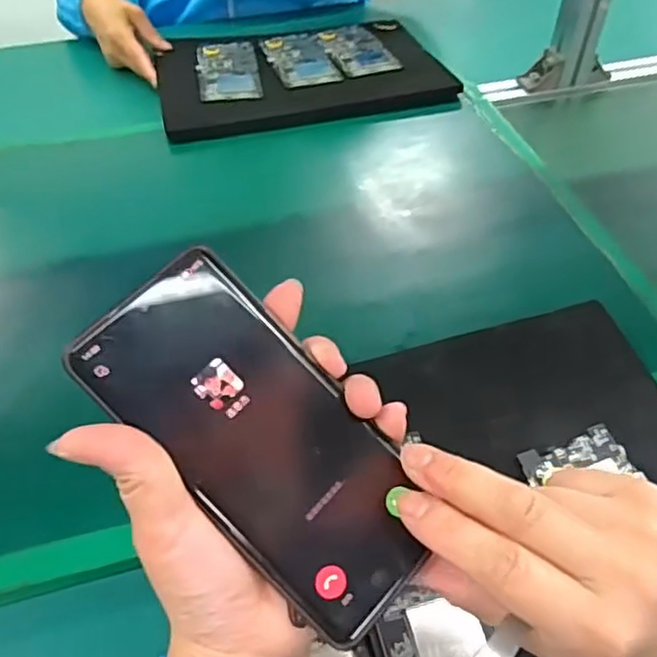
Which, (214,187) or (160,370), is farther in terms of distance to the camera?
(214,187)

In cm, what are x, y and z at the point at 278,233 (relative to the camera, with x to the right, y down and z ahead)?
(-5.0, -9.6, 64.9)

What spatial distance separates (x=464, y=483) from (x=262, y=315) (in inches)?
4.19

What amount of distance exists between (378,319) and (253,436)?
33.2 cm

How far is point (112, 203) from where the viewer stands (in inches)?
25.56

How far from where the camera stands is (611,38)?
2043mm

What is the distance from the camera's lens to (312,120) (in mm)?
725

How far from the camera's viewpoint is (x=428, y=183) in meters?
0.659

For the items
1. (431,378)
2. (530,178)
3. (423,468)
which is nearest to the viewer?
(423,468)

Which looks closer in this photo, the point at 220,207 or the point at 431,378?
the point at 431,378

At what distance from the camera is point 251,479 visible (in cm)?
25.5

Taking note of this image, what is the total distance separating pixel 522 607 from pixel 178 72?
71.0 centimetres

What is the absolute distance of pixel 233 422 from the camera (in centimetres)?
25.8

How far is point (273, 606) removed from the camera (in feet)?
0.832

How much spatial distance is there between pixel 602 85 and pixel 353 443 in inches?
27.92

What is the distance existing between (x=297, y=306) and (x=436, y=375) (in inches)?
8.77

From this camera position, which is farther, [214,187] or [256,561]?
[214,187]

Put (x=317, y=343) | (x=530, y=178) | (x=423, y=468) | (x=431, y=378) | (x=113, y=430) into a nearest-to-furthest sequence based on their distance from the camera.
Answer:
(x=113, y=430) → (x=423, y=468) → (x=317, y=343) → (x=431, y=378) → (x=530, y=178)

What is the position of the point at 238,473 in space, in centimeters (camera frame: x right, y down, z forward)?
(-3.6, 5.7, 25.4)

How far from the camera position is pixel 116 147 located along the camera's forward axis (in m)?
0.698

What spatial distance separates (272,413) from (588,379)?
30.5 cm

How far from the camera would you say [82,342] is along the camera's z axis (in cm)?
24.9

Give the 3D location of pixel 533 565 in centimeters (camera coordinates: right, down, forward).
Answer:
(7.2, 8.3, 22.5)
